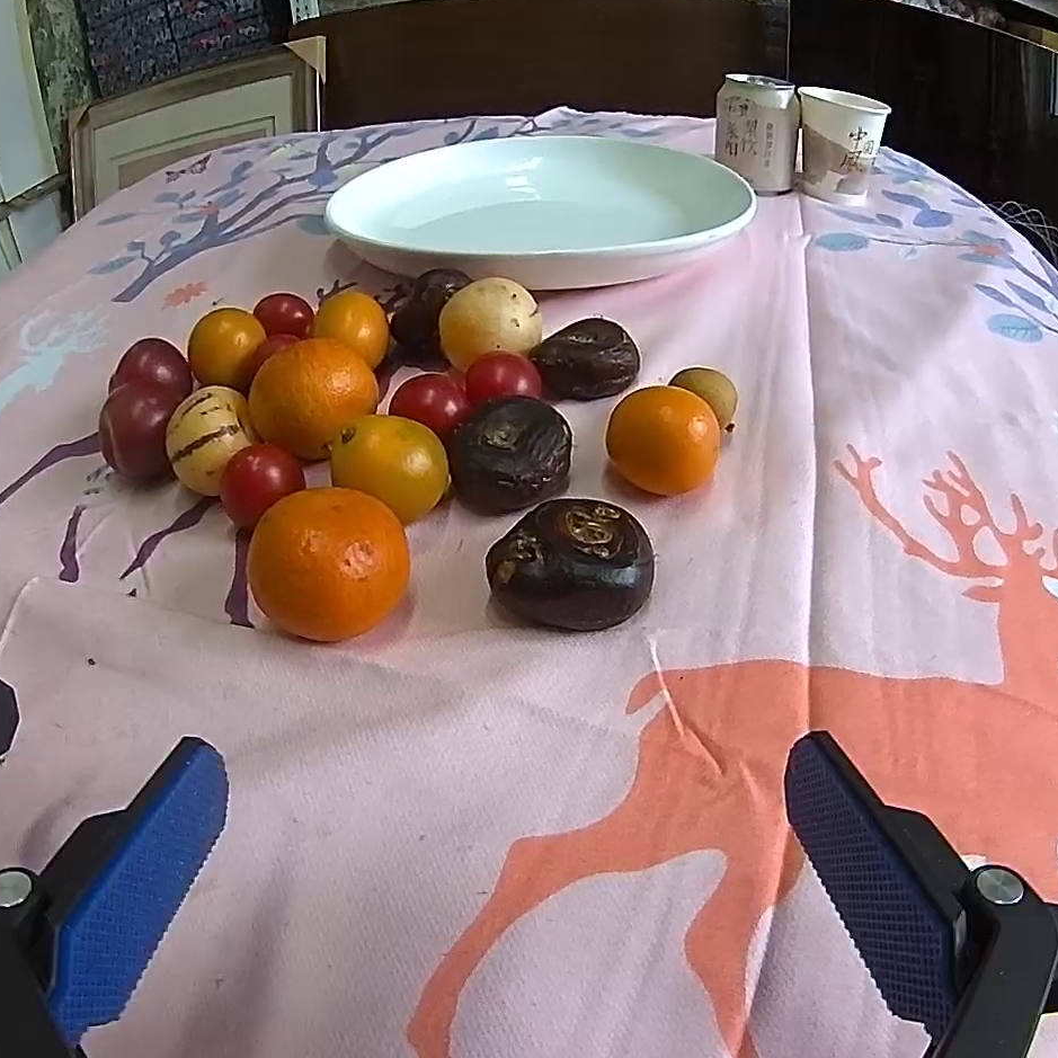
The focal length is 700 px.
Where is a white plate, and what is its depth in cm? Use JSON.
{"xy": [552, 212], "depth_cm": 41.7}
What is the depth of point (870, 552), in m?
0.202
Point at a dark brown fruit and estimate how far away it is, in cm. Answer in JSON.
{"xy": [577, 563], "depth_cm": 18.1}
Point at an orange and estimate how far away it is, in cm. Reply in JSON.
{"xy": [327, 553], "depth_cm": 17.4}
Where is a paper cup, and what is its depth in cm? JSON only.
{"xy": [841, 126], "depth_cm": 39.0}
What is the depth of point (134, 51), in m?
1.120
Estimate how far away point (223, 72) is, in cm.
106.2
